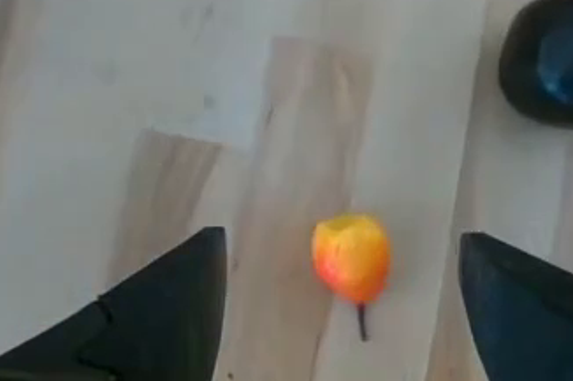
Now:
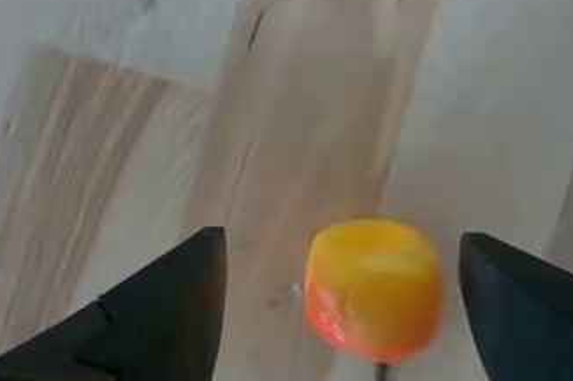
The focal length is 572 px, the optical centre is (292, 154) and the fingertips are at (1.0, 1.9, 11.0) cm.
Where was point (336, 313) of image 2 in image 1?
[331, 271]
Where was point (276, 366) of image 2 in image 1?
[296, 314]
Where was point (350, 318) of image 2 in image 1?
[339, 275]
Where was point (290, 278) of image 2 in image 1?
[301, 257]
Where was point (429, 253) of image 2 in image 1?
[381, 231]
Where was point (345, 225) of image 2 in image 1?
[332, 218]
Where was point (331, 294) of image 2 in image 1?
[328, 259]
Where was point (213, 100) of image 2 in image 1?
[249, 155]
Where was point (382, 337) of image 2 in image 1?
[358, 286]
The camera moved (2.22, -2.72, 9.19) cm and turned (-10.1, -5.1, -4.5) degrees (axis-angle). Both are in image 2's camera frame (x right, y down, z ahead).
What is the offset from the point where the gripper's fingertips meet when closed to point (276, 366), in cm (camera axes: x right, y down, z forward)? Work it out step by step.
In image 1: (296, 314)
Lens distortion: small
Corrected for the turn = (296, 314) rotated by (10.1, 5.1, 4.5) degrees = (338, 212)
Parallax in y = 212 − 366 = -154 px
Pixels from centre = 212 − 154 = 58 px
Depth = (focal length × move down − pixels from centre × move ahead) / parallax = (572 × (-2.72) − 58 × 9.19) / (-154) = (-1555.84 − 533.02) / (-154) = -2088.86 / (-154) = 13.6 cm
Right of the camera = (x − centre x) × depth / focal length = (276 − 292) × 13.6 / 572 = -0.4 cm
Down from the camera = (y − centre y) × depth / focal length = (366 − 154) × 13.6 / 572 = 5.0 cm
Offset = (right, down, depth) − fingertips = (-0.4, 5.0, 13.6) − (1.0, 1.9, 11.0) = (-1.4, 3.1, 2.6) cm
Between the fingers? no
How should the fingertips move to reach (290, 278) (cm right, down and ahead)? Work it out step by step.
In image 1: (301, 257)
Lens distortion: small
Corrected for the turn = (301, 257) rotated by (10.1, 5.1, 4.5) degrees = (348, 158)
Parallax in y = 158 − 278 = -120 px
Pixels from centre = 158 − 154 = 4 px
Depth = (focal length × move down − pixels from centre × move ahead) / parallax = (572 × (-2.72) − 4 × 9.19) / (-120) = (-1555.84 − 36.76) / (-120) = -1592.6 / (-120) = 13.3 cm
Right of the camera = (x − centre x) × depth / focal length = (290 − 292) × 13.3 / 572 = 0.0 cm
Down from the camera = (y − centre y) × depth / focal length = (278 − 154) × 13.3 / 572 = 2.9 cm
Offset = (right, down, depth) − fingertips = (0.0, 2.9, 13.3) − (1.0, 1.9, 11.0) = (-1.0, 1.0, 2.3) cm
Between the fingers? no
